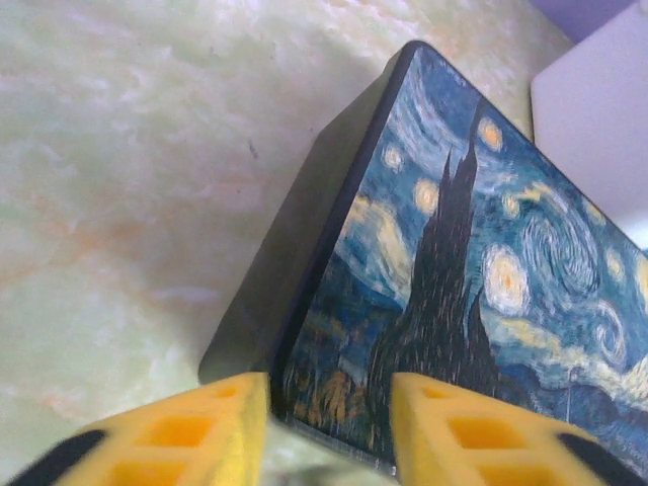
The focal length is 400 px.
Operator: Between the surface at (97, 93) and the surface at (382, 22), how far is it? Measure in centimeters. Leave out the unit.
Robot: 22.1
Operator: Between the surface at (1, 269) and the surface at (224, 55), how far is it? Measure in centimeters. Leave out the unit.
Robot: 15.7
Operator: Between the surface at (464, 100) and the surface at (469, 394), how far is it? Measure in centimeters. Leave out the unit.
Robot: 15.6
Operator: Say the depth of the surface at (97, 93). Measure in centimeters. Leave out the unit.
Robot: 18.9
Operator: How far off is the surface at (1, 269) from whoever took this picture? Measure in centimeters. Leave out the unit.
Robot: 15.4
